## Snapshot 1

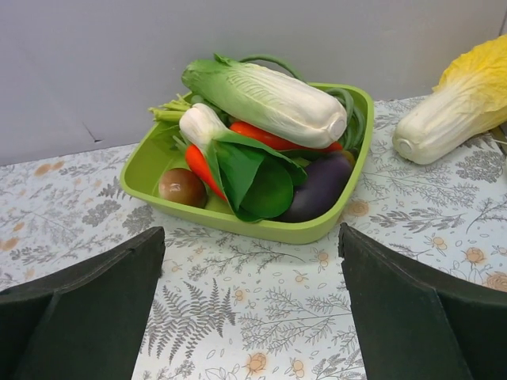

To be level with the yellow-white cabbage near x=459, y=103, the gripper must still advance 10.7 inches.
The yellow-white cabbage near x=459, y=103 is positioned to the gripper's right.
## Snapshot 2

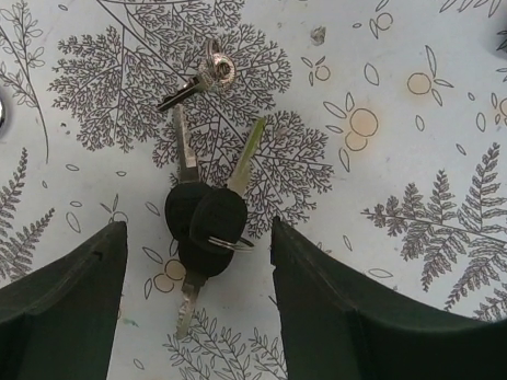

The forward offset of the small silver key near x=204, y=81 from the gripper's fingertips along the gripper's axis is 2.2 inches.
